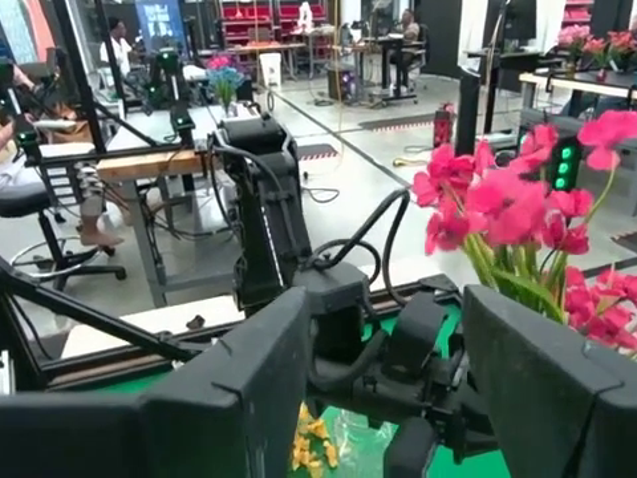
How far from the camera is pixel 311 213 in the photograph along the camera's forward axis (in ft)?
10.878

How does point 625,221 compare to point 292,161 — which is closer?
point 292,161

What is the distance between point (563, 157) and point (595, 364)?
149.93 inches

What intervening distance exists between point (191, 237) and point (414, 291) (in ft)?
6.527

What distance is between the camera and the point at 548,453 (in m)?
0.068

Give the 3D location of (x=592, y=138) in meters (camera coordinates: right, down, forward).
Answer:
(0.170, -0.062, 0.256)

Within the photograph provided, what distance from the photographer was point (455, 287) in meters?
0.853

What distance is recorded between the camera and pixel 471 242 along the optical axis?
0.829 ft

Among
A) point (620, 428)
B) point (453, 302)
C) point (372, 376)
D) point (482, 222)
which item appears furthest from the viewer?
point (453, 302)

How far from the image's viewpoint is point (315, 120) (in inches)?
218.19

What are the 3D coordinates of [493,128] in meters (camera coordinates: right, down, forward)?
(1.964, -1.246, 4.705)

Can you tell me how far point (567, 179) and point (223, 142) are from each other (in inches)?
142.01

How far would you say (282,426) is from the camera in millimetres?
82

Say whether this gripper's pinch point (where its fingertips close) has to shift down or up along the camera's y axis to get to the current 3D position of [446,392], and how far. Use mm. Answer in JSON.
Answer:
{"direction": "down", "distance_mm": 102}

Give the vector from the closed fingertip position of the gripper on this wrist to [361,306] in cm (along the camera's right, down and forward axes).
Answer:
(2.2, 4.0, 26.1)

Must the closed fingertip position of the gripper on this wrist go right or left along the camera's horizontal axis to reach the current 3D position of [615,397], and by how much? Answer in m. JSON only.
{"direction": "right", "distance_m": 0.024}

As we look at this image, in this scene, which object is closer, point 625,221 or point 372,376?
point 372,376

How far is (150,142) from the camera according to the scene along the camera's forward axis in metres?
1.947

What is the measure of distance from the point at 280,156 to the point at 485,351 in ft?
1.266

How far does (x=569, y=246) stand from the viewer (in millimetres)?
253

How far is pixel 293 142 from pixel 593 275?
2.518 meters

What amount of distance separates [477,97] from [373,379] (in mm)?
3100

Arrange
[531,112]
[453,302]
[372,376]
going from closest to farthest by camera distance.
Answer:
[372,376] < [453,302] < [531,112]

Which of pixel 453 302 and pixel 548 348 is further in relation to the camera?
pixel 453 302

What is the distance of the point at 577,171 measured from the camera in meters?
3.378

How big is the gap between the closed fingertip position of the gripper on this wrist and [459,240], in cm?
16.0

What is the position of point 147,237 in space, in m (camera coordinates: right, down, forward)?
(-0.764, -0.010, 1.964)
